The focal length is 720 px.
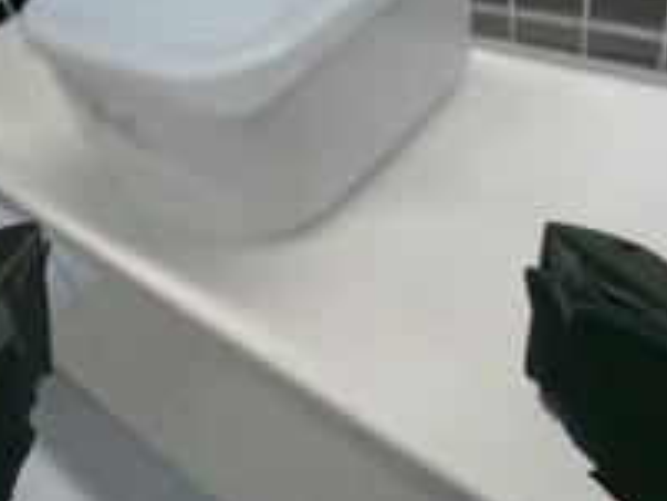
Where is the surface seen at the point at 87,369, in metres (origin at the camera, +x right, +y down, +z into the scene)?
(-0.155, 0.075, 0.440)

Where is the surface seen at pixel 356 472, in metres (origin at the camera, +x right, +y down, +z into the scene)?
(0.010, 0.110, 0.368)

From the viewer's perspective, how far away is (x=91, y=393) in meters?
0.430

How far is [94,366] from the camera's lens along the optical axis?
0.441 meters

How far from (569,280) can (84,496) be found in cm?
37.2

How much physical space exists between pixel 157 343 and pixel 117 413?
0.168 feet

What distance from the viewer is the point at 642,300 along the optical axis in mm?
81

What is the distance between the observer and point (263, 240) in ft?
0.863

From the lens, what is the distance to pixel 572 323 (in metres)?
0.089

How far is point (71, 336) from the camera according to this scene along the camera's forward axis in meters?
0.460

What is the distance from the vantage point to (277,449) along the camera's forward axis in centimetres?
38.3

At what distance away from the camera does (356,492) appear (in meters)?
0.361

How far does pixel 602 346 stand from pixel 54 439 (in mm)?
407

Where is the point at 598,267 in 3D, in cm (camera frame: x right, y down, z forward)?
(3.0, 0.2, 8.8)

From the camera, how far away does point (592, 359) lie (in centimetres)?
8.7
